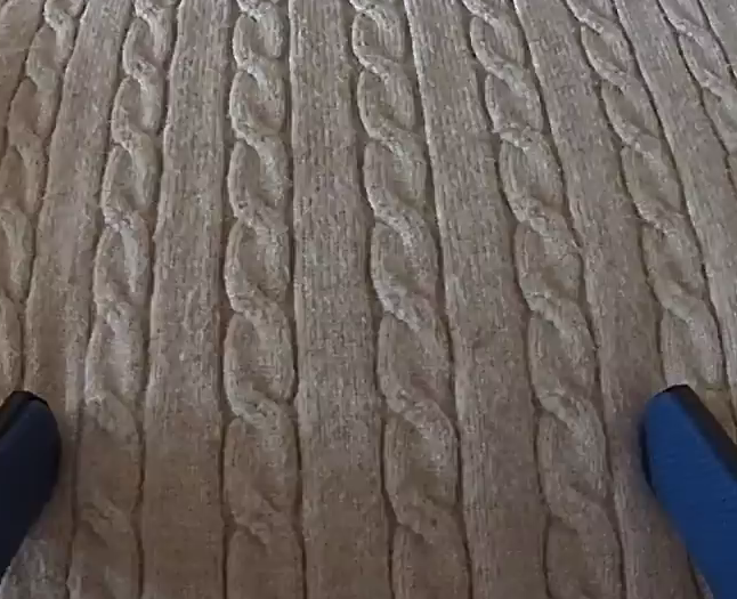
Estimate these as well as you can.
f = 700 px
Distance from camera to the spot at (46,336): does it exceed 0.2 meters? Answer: no
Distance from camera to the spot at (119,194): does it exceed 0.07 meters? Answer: yes
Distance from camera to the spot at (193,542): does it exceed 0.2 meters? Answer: no
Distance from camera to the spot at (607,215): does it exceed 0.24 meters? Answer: no
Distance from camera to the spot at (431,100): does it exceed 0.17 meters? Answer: no
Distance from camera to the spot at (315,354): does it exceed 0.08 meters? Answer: yes
